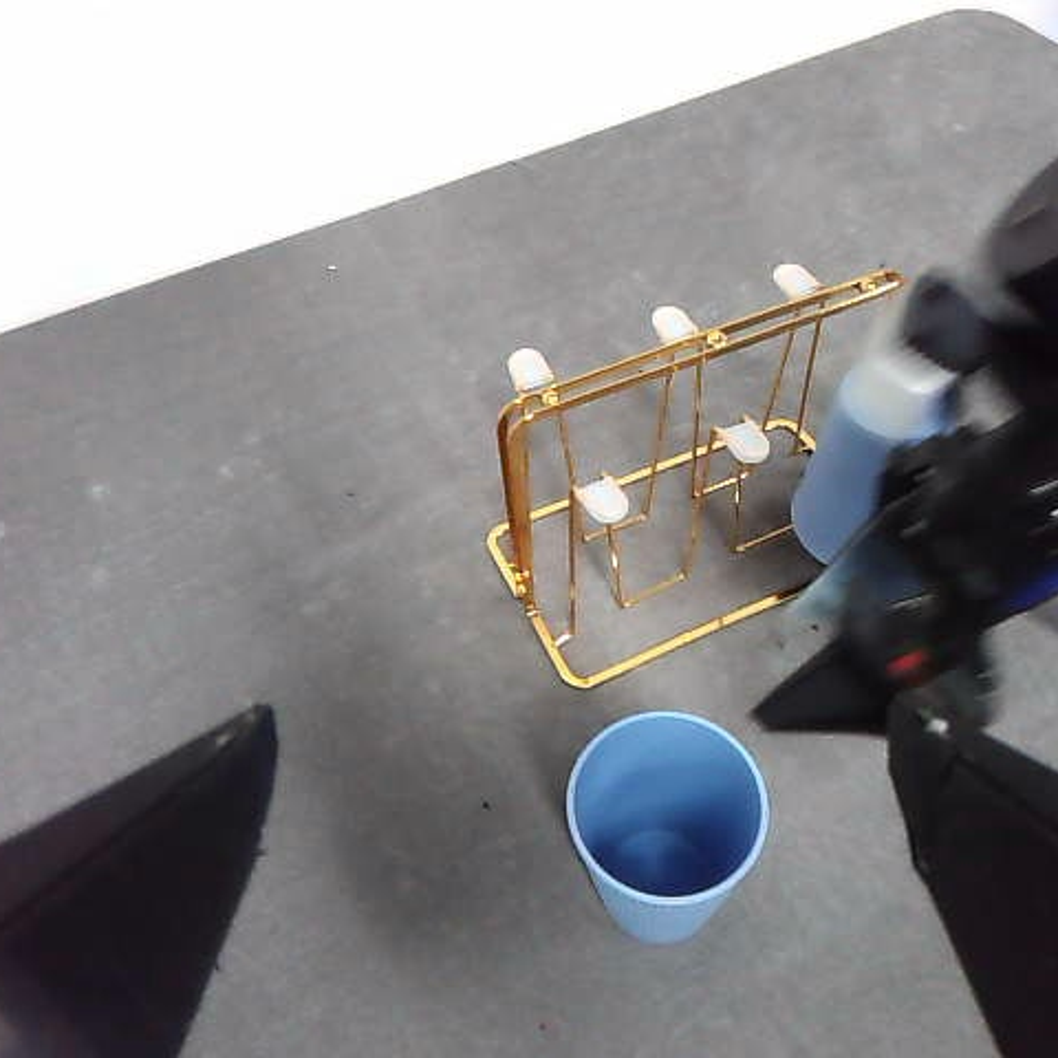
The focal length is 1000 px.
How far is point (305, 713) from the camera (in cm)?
56.9
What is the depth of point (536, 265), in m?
0.809
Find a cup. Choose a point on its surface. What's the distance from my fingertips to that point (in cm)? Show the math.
Where the fingertips would meet: at (584, 732), depth ≈ 13.3 cm
Cup: at (671, 821), depth ≈ 50.1 cm
Ahead = object depth − fingertip depth = 50.1 − 13.3 = 36.8 cm
Right of the fingertips ≈ 4.3 cm
Down from the fingertips ≈ 11.9 cm
Total distance = √(ahead² + right² + down²) = √(36.8² + 4.3² + 11.9²) = 38.9 cm
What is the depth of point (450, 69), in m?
0.793
